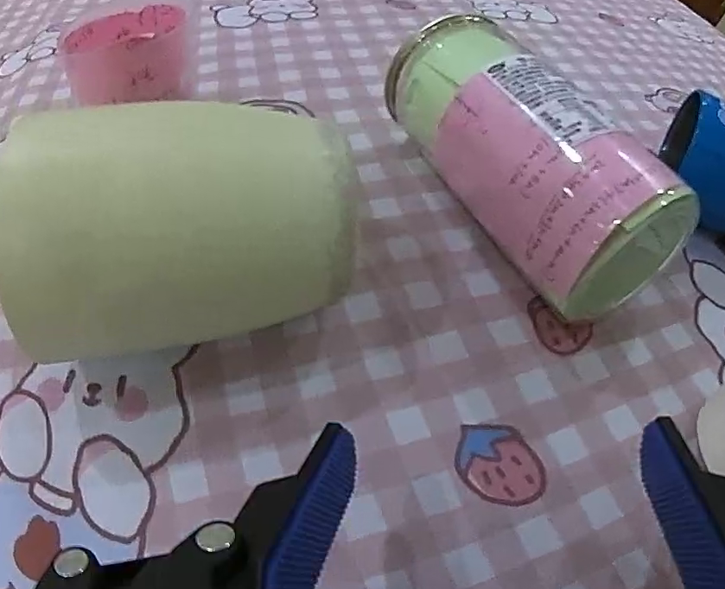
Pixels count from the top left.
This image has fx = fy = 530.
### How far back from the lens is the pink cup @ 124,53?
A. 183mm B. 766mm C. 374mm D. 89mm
A. 183mm

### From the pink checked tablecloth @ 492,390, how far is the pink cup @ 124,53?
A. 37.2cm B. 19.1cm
B. 19.1cm

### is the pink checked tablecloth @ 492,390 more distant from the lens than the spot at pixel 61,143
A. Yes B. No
A. Yes

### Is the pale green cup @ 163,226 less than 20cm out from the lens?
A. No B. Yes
B. Yes

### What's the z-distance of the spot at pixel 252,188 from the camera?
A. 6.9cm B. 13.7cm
B. 13.7cm

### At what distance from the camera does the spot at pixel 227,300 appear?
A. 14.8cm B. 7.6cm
A. 14.8cm

